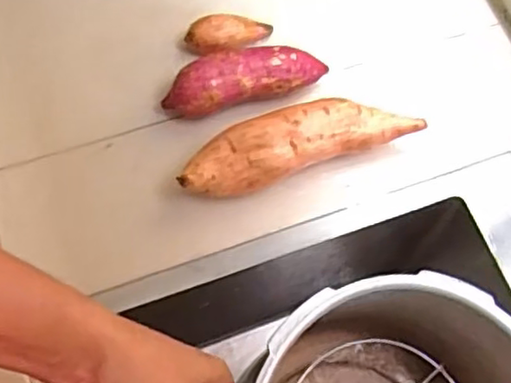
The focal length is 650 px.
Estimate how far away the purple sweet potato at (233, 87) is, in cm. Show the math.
Endpoints: (160, 105), (322, 62)
Actual size ~ 16.2 cm
Size in the image = sqrt((322 - 160)**2 + (105 - 62)**2) = 168 px
Distance from the camera = focal length * actual size / size in the image = 650 * 16.2 / 168 = 62.7 cm
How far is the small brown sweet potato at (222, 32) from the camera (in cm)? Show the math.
Endpoints: (181, 41), (272, 26)
Actual size ~ 9.3 cm
Size in the image = sqrt((272 - 181)**2 + (41 - 26)**2) = 92 px
Distance from the camera = focal length * actual size / size in the image = 650 * 9.3 / 92 = 65.7 cm
